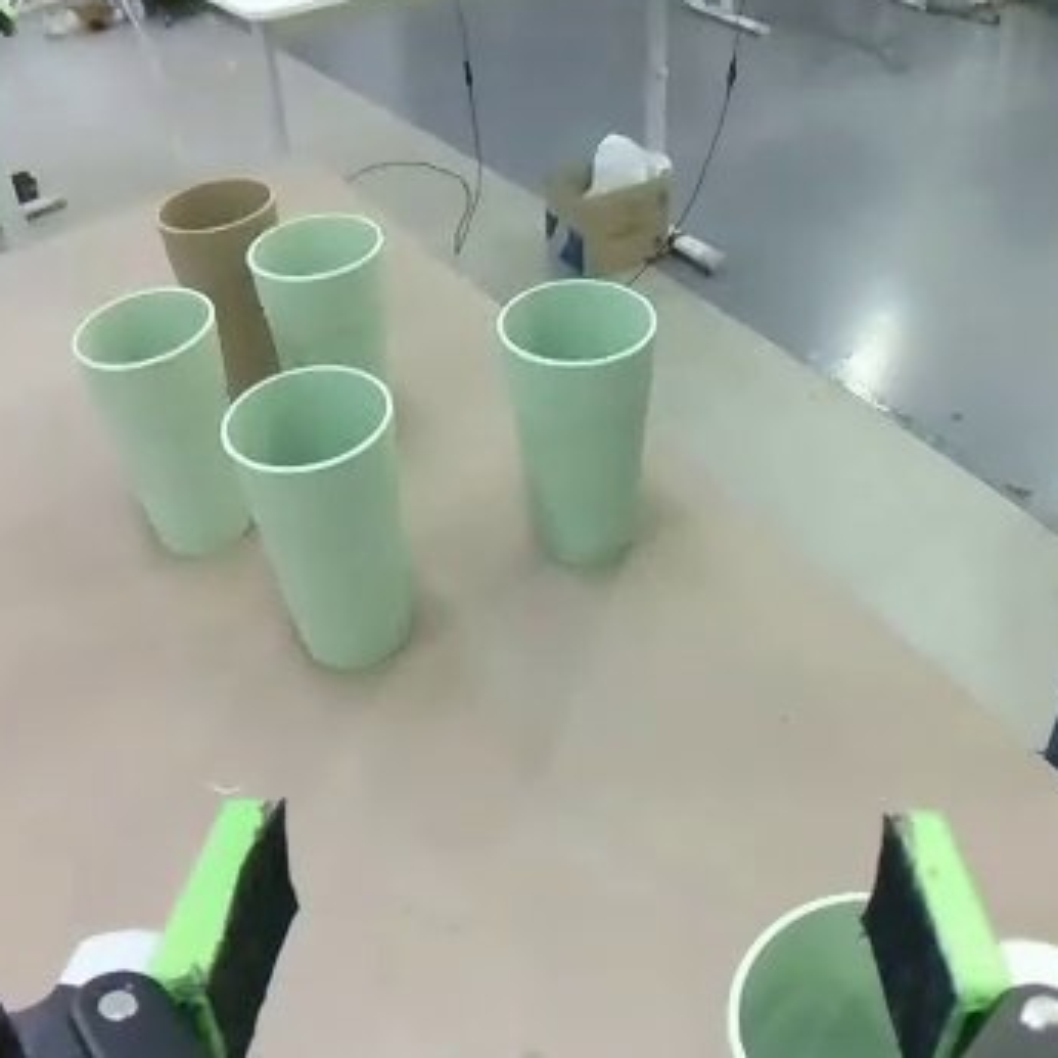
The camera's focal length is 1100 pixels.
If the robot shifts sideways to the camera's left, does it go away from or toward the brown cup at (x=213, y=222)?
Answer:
toward
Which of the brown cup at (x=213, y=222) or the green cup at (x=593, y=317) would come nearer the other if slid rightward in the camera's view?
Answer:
the brown cup
